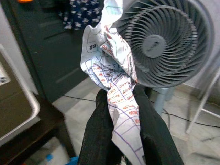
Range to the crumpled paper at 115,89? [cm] 7.2
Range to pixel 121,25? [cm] 40.2
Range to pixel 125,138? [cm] 5.7
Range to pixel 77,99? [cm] 113.8
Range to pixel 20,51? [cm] 80.0
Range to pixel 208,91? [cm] 82.3
